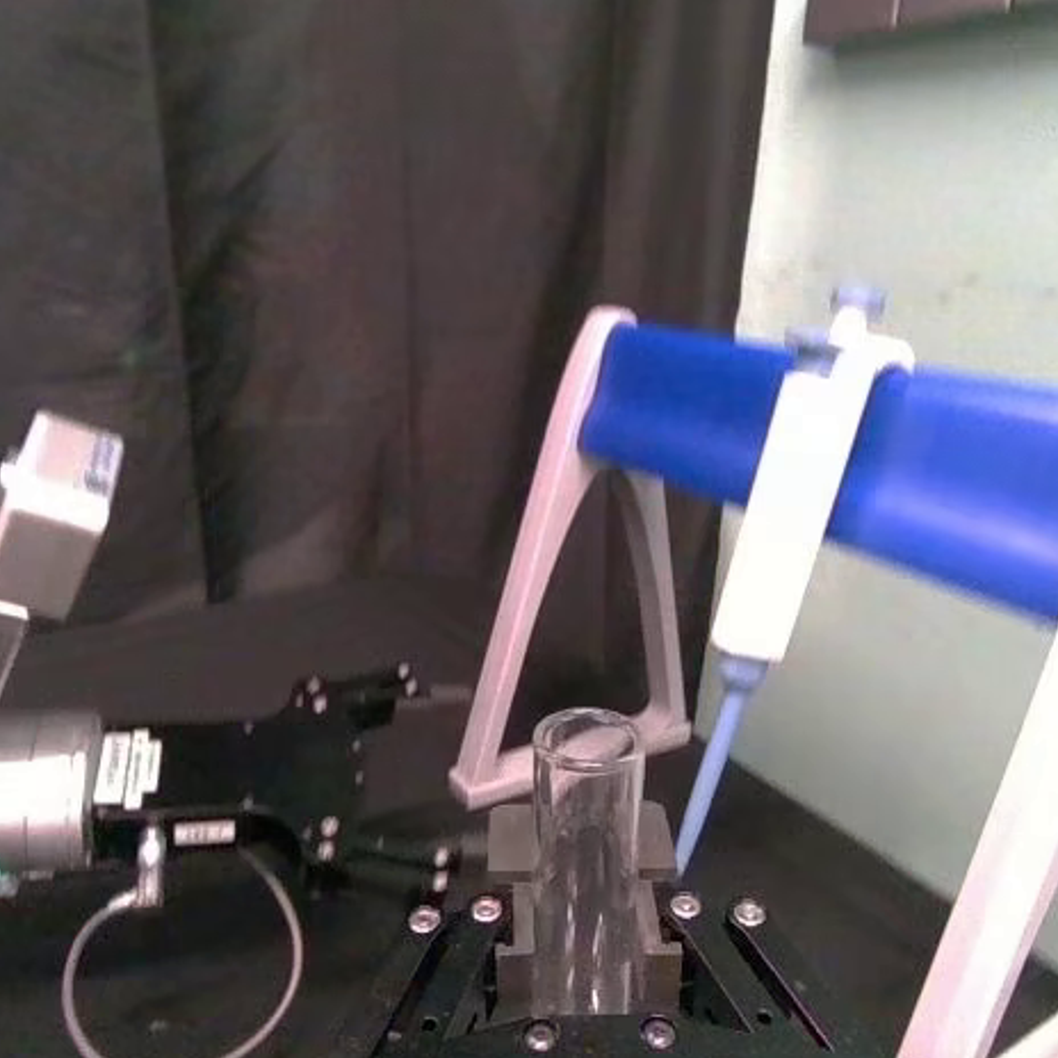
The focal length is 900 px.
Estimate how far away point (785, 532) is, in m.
0.33
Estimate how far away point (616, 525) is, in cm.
90.8
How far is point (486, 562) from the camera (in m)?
0.89
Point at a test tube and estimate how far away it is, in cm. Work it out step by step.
Pixel: (593, 828)
Edges: (540, 862), (638, 863)
Apparent size = sqrt((638 - 540)**2 + (863 - 862)**2) = 98 px
Actual size ~ 1.5 cm
Depth = focal length * actual size / apparent size = 900 * 1.5 / 98 = 13.8 cm
